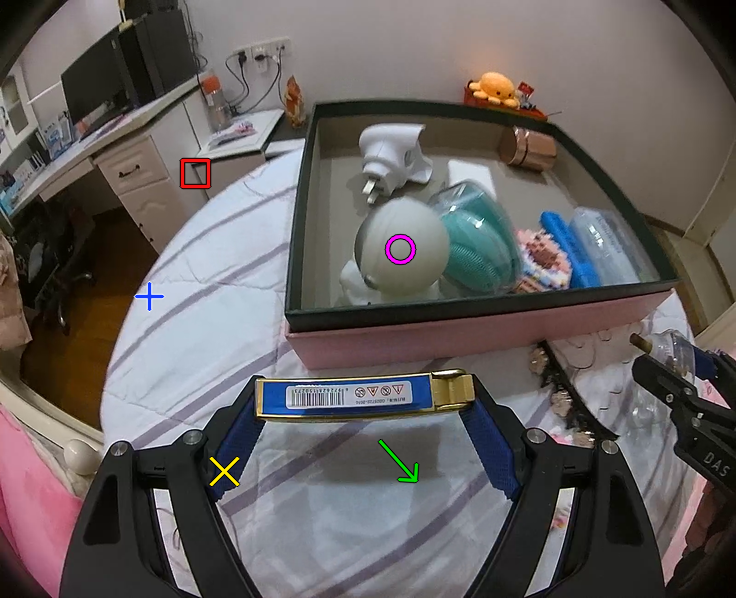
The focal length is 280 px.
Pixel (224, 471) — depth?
Around 6.4 centimetres
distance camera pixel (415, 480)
Around 11.8 centimetres
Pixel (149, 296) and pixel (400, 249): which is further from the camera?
Pixel (149, 296)
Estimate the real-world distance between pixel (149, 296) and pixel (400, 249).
Around 19.4 centimetres
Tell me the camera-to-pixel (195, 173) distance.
Around 87.5 centimetres
